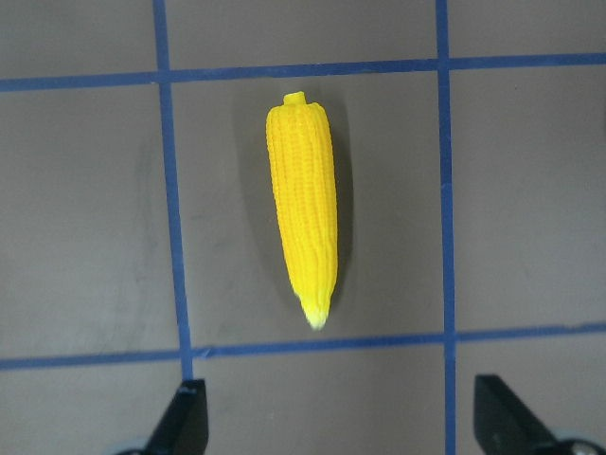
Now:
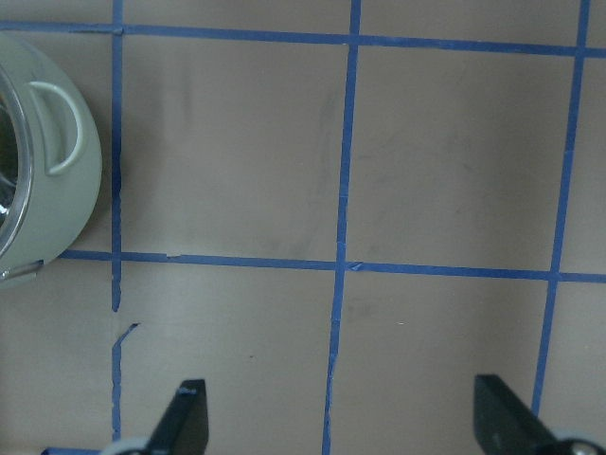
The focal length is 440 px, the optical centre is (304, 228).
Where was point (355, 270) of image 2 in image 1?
[205, 357]
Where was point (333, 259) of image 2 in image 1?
[176, 346]
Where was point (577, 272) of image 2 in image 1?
[478, 329]
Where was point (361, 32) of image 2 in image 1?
[171, 67]
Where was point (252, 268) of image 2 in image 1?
[76, 368]
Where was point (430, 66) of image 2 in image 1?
[262, 100]
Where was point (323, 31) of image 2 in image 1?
[124, 70]
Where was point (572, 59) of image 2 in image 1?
[434, 73]
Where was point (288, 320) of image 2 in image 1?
[130, 427]
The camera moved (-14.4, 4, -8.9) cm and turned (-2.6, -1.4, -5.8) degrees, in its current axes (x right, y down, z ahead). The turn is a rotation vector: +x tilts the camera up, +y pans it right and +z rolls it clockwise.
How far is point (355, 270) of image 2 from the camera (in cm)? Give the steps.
Match in image 1: (205, 357)
Lens distortion: small
With the camera's turn undone = (205, 357) rotated by (2.6, 1.4, 5.8) degrees = (206, 325)
Shift in x = 206 − 355 = -149 px
Pixels from centre = 206 − 304 = -98 px
Depth = (focal length × move right − pixels from centre × move ahead) / shift = (440 × (-14.4) − (-98) × (-8.9)) / (-149) = (-6336 − 872.2) / (-149) = -7208.2 / (-149) = 48.4 cm
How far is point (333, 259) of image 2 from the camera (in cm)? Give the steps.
Match in image 1: (176, 346)
Lens distortion: small
With the camera's turn undone = (176, 346) rotated by (2.6, 1.4, 5.8) degrees = (179, 311)
Shift in x = 179 − 333 = -154 px
Pixels from centre = 179 − 304 = -125 px
Depth = (focal length × move right − pixels from centre × move ahead) / shift = (440 × (-14.4) − (-125) × (-8.9)) / (-154) = (-6336 − 1112.5) / (-154) = -7448.5 / (-154) = 48.4 cm
